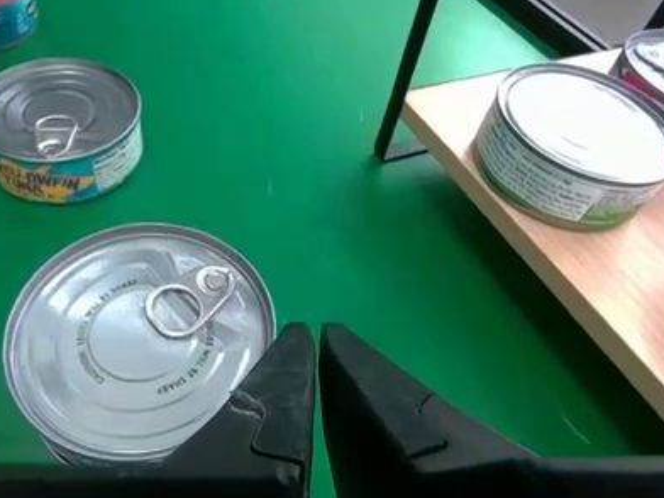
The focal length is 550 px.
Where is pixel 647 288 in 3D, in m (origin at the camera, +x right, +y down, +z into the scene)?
(0.135, 0.017, 0.251)

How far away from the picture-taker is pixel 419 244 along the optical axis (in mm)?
306

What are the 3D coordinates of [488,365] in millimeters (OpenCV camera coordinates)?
(72, 54, 265)

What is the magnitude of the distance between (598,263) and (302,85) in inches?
8.68

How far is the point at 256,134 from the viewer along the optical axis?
33.9 cm

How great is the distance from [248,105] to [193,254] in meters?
0.187

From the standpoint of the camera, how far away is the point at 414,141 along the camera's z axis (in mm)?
358

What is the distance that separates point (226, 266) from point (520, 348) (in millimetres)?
157

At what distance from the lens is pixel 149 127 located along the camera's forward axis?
325 mm

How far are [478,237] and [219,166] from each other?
0.152 meters

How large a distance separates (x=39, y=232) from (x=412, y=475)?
25.7cm

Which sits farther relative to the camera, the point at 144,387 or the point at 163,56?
the point at 163,56

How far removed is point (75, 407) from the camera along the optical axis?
6.06 inches

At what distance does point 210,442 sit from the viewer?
60mm

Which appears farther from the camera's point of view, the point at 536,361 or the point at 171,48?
the point at 171,48

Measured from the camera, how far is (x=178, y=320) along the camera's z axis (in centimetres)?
17.9

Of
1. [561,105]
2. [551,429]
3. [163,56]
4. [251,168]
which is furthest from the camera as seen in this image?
[163,56]

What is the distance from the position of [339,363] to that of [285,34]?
0.379 meters

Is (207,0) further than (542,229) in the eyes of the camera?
Yes

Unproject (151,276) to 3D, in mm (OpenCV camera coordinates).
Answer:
(-63, 10, 187)

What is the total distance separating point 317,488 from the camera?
21.4 cm

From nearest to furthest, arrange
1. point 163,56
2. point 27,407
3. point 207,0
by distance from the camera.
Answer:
point 27,407
point 163,56
point 207,0

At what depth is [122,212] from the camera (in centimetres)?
28.1
